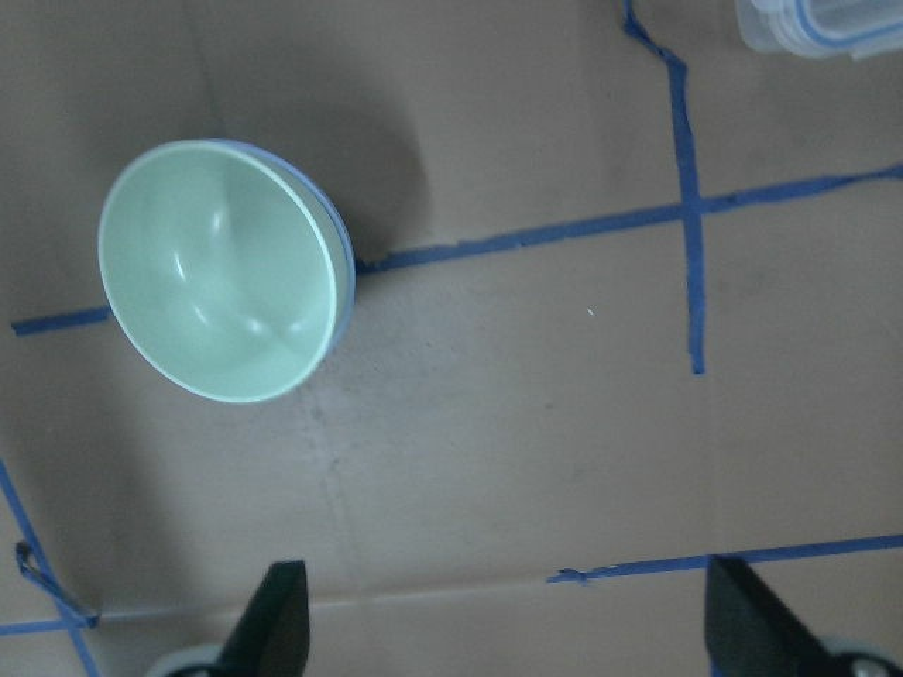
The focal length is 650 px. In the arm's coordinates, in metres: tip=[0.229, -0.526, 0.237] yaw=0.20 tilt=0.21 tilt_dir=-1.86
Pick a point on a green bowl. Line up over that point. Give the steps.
Green bowl: at (223, 250)
Going straight down, the gripper lands at: (514, 325)
Gap right in the picture ≈ -0.171 m
Gap up in the picture ≈ 0.048 m
Picture right, in the arm's axes = (cos(yaw), sin(yaw)) = (cos(0.20), sin(0.20)) = (0.980, 0.199)
Picture up, in the arm's axes = (-sin(yaw), cos(yaw)) = (-0.199, 0.980)
Move = gap right × picture right + gap up × picture up = -0.171 × (0.980, 0.199) + 0.048 × (-0.199, 0.980) = (-0.177, 0.013) m
New position = tip + move = (0.229, -0.526) + (-0.177, 0.013) = (0.052, -0.513) m
Distance to move = √((-0.177)² + 0.013²) = 0.177 m
Lined up already (within 0.02 m)? 0.177 ≥ 0.02, so no
